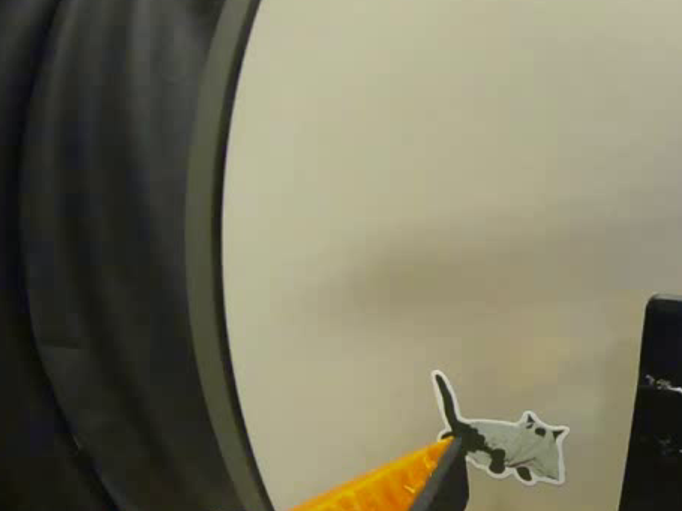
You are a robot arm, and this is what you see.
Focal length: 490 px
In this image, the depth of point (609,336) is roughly 4 inches.
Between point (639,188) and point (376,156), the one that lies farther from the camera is point (376,156).
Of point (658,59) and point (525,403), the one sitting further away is point (525,403).
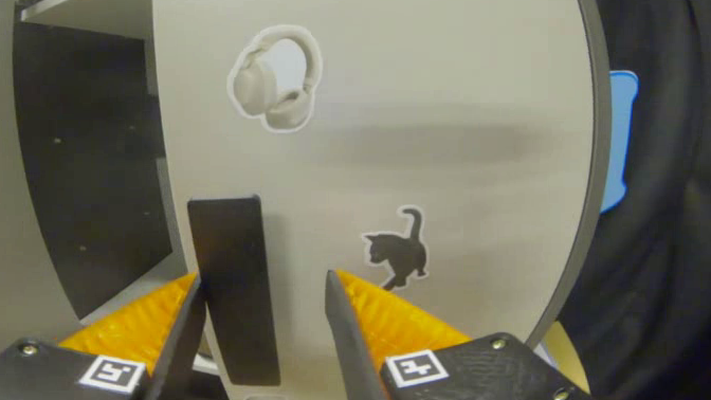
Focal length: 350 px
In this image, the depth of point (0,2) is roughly 5 inches.
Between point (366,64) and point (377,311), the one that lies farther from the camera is point (366,64).
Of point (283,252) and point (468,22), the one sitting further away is point (283,252).
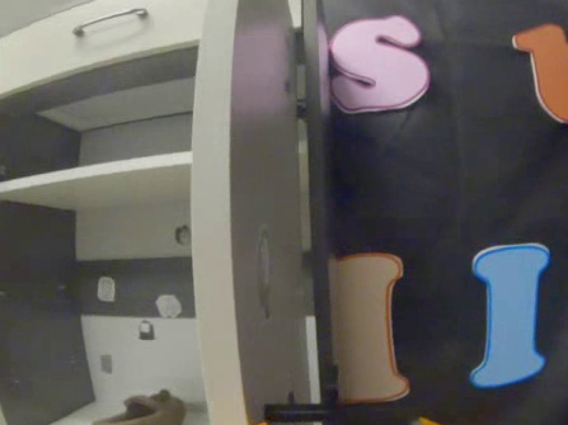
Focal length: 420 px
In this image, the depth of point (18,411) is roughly 19 inches.
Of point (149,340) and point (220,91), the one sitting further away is point (149,340).
